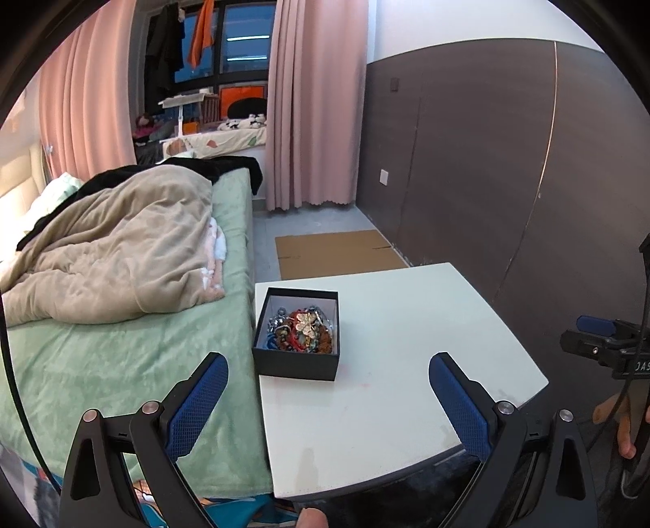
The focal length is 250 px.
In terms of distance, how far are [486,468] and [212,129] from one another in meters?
2.34

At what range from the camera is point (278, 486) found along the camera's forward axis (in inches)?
7.77

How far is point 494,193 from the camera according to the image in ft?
2.30

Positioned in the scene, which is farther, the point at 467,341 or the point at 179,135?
the point at 179,135

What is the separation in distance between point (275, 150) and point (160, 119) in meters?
1.54

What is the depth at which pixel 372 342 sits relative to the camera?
14.65 inches

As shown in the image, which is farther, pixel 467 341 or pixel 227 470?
pixel 467 341

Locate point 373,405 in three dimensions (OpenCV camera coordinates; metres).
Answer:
(0.058, 0.156, 0.287)

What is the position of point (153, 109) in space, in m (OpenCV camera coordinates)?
(-1.680, -1.679, 1.535)

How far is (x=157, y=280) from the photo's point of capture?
0.36 meters

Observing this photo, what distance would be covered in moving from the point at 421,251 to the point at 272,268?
77.2 centimetres

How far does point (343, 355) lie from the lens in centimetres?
35.1

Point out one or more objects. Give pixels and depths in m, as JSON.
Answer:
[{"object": "beige blanket", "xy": [113, 252], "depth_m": 0.415}, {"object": "bed", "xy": [121, 345], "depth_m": 0.309}, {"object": "dark wall panel", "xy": [507, 162], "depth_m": 0.604}, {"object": "black open box", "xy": [296, 359], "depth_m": 0.284}, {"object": "white table", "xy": [406, 365], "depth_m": 0.337}]

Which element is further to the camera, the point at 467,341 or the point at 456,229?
the point at 456,229

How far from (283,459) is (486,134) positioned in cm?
106.0

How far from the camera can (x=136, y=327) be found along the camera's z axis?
0.34m

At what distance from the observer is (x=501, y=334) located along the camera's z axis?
1.232 ft

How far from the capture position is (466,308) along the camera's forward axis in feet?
1.42
